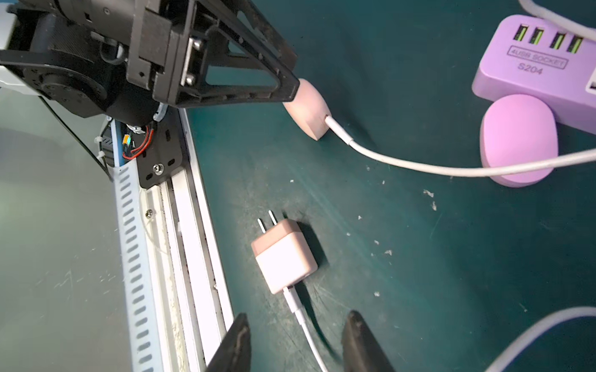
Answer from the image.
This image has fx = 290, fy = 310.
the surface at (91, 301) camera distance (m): 0.348
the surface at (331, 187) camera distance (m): 0.265
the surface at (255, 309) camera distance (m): 0.269
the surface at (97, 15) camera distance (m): 0.176
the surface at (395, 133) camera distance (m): 0.253
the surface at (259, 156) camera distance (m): 0.302
